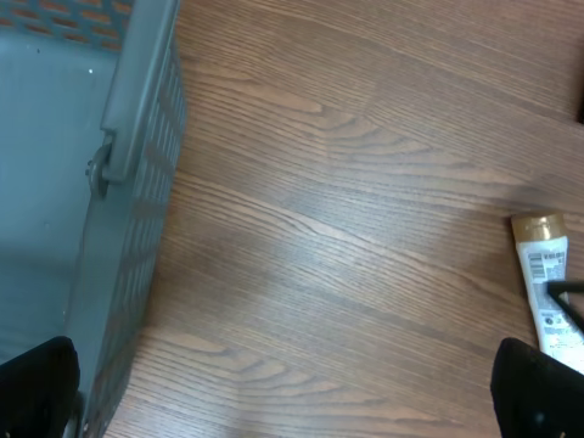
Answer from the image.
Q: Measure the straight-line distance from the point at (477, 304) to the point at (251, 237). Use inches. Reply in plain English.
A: Somewhere around 10.5 inches.
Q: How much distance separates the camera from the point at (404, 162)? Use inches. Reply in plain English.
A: 17.6 inches or so.
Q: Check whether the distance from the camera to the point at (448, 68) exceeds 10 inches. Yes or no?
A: yes
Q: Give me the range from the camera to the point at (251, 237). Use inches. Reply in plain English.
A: About 16.9 inches from the camera.
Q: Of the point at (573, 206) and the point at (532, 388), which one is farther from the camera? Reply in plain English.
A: the point at (573, 206)
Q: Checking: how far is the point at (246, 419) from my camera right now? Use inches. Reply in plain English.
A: Approximately 16.6 inches.
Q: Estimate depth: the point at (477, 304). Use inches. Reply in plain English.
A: Close to 17.7 inches.
